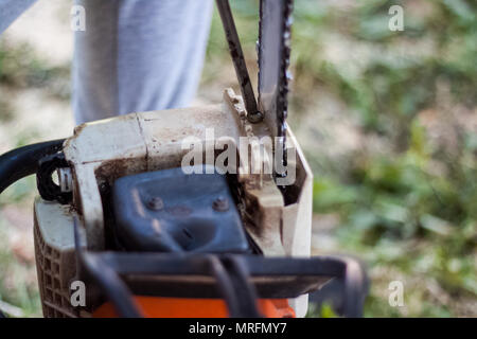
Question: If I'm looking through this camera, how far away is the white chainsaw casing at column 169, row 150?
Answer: Around 69.5 cm.

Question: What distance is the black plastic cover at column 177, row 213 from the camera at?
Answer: Looks like 64.4 cm.

